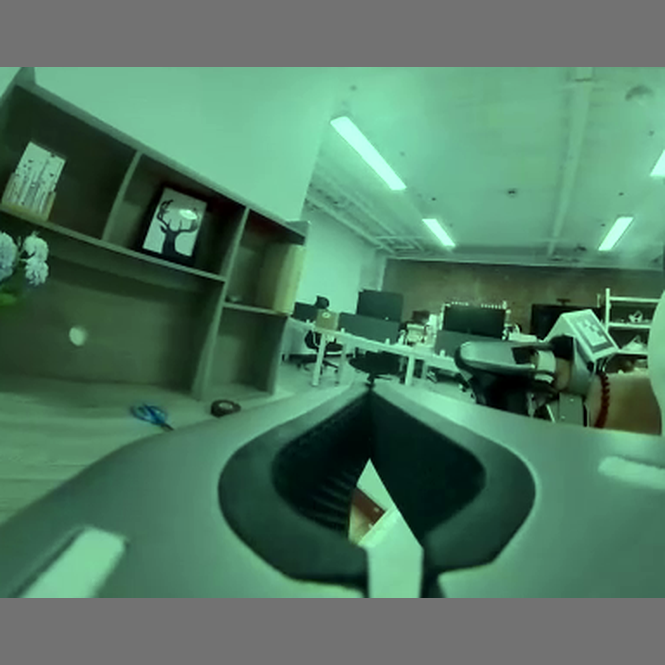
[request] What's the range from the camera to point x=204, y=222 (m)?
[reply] Somewhere near 0.65 m.
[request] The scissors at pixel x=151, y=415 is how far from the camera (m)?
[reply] Close to 0.55 m.
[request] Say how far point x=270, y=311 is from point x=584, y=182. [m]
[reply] approx 3.38 m
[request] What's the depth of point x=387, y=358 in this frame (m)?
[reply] Depth: 3.23 m.
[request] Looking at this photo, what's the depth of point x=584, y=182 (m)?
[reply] Roughly 1.75 m.
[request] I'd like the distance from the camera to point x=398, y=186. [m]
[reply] Somewhere near 2.39 m.
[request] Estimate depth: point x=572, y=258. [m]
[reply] Estimated at 3.34 m.
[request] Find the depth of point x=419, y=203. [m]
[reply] It's about 3.27 m away.
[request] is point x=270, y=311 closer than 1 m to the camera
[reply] yes
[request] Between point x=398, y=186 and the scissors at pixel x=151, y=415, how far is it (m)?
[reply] Around 2.74 m, point to point.
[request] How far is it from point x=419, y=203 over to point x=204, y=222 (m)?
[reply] Best guess: 3.44 m.
